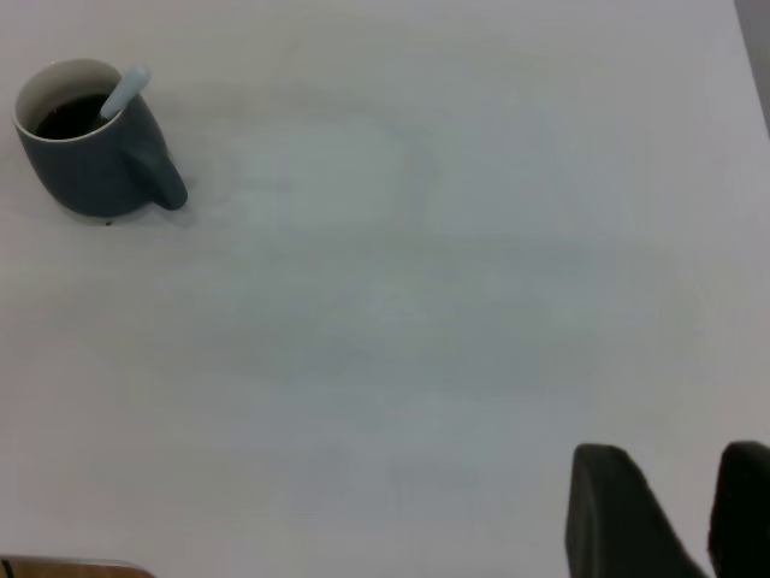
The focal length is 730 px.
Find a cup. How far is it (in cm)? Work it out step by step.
Location: (90, 170)
Edge pixels: (37, 175), (153, 117)
Size in the image = √((153 − 37)² + (175 − 117)²) = 130 px
True size ≈ 9.1 cm
Depth = focal length × true size ÷ size in the image = 730 × 9.1 ÷ 130 = 51.1 cm
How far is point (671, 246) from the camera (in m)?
0.566
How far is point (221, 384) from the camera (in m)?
0.500
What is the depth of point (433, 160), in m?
0.601
